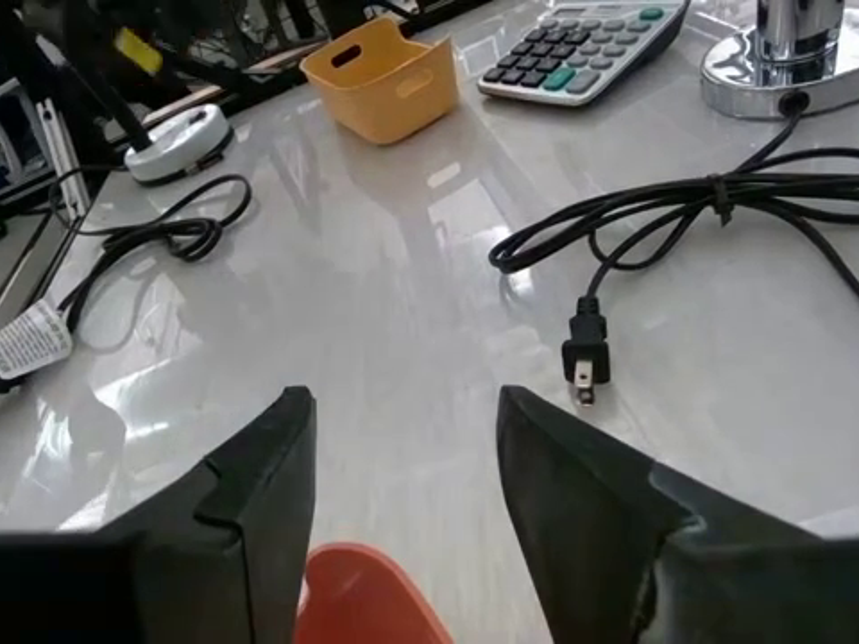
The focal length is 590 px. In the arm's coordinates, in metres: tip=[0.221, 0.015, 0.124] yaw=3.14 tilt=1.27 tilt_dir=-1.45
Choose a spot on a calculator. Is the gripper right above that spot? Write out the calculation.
Calculator: at (596, 38)
Spot straight below the gripper: below the image
Error right in the image ≈ 0.143 m
Error up in the image ≈ 0.414 m
Image right, in the arm's axes = (cos(yaw), sin(yaw)) = (cos(3.14), sin(3.14)) = (-1.000, 0.002)
Image up, in the arm's axes = (-sin(yaw), cos(yaw)) = (-0.002, -1.000)
Move = error right × image right + error up × image up = 0.143 × (-1.000, 0.002) + 0.414 × (-0.002, -1.000) = (-0.144, -0.414) m
Goal = tip + move = (0.221, 0.015) + (-0.144, -0.414) = (0.077, -0.399) m
Distance to move = √((-0.144)² + (-0.414)²) = 0.438 m
Lined up (within 0.02 m)? 0.438 ≥ 0.02, so no
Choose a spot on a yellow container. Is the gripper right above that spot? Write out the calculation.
Yellow container: at (405, 88)
Spot straight below the gripper: below the image
Error right in the image ≈ -0.006 m
Error up in the image ≈ 0.407 m
Image right, in the arm's axes = (cos(yaw), sin(yaw)) = (cos(3.14), sin(3.14)) = (-1.000, 0.002)
Image up, in the arm's axes = (-sin(yaw), cos(yaw)) = (-0.002, -1.000)
Move = error right × image right + error up × image up = -0.006 × (-1.000, 0.002) + 0.407 × (-0.002, -1.000) = (0.005, -0.407) m
Goal = tip + move = (0.221, 0.015) + (0.005, -0.407) = (0.226, -0.392) m
Distance to move = √(0.005² + (-0.407)²) = 0.407 m
Lined up (within 0.02 m)? 0.407 ≥ 0.02, so no
